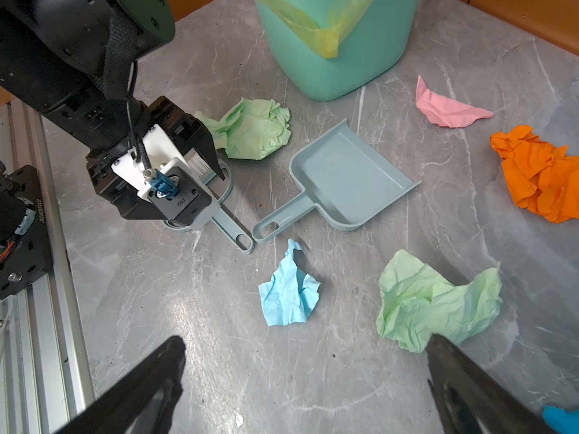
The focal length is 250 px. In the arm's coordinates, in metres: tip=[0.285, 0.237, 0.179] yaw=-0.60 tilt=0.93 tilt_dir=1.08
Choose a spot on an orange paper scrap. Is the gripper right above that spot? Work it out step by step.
Orange paper scrap: at (564, 187)
Where the gripper would land: (327, 340)
Error right in the picture ≈ 0.248 m
Error up in the picture ≈ 0.128 m
Picture right, in the arm's axes = (cos(yaw), sin(yaw)) = (cos(-0.60), sin(-0.60)) = (0.825, -0.565)
Picture up, in the arm's axes = (-sin(yaw), cos(yaw)) = (0.565, 0.825)
Move = error right × picture right + error up × picture up = 0.248 × (0.825, -0.565) + 0.128 × (0.565, 0.825) = (0.277, -0.035) m
New position = tip + move = (0.285, 0.237) + (0.277, -0.035) = (0.562, 0.202) m
Distance to move = √(0.277² + (-0.035)²) = 0.279 m
Lined up (within 0.02 m)? 0.279 ≥ 0.02, so no
